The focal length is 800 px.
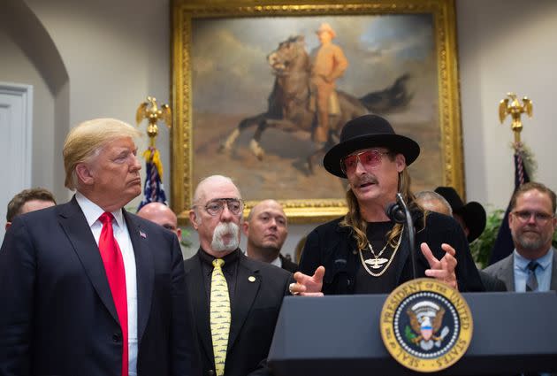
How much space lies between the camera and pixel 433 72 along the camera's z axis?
30.3 feet

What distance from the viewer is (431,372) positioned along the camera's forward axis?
2.29 meters

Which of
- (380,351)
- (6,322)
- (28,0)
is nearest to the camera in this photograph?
(380,351)

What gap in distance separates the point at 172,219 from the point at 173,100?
10.0ft

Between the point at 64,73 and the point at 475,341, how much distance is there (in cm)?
721

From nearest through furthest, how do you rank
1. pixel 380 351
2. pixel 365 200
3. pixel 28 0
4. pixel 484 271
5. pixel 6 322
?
pixel 380 351
pixel 6 322
pixel 365 200
pixel 484 271
pixel 28 0

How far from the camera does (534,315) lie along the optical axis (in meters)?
2.38

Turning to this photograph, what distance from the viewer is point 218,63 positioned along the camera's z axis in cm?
917

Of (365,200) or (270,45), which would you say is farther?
(270,45)

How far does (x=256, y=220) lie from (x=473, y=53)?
4.35 metres

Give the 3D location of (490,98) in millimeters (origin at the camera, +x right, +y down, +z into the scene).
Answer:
(2437, -1028, 9188)

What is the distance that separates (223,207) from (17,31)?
5.30m

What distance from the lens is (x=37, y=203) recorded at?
518 cm

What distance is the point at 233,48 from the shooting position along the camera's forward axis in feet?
30.2

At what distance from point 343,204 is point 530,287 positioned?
383 centimetres

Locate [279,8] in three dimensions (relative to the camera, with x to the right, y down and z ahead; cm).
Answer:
(2, -208, 925)

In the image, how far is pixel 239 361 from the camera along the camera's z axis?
3881mm

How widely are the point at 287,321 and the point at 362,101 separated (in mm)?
7075

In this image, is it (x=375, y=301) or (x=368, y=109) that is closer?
(x=375, y=301)

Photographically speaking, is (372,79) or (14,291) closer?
(14,291)

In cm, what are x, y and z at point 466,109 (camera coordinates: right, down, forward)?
(218, -91, 924)

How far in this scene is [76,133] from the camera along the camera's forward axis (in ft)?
11.2

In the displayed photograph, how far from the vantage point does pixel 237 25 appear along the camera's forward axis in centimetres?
923
